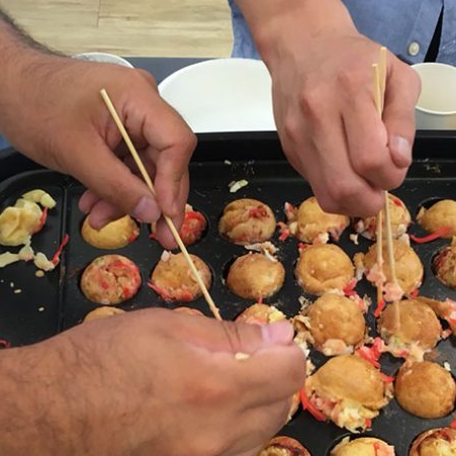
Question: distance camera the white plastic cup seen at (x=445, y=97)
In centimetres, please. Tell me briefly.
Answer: 86.3 cm.

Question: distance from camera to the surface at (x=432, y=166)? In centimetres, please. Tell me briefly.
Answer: Depth: 80.6 cm.

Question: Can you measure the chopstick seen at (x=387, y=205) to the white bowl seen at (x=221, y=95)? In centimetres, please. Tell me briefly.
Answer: Around 26.5 cm, point to point.

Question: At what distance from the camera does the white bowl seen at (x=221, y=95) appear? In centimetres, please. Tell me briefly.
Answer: 90.2 cm or so.

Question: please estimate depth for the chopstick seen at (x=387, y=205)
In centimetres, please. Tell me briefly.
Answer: 69.4 cm from the camera.

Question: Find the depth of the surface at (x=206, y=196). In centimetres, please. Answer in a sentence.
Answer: It's 79.6 cm away.

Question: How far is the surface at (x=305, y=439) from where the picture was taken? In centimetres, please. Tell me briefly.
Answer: About 68.1 cm from the camera.

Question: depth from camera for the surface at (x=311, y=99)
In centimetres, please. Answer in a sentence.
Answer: It's 66.0 cm away.

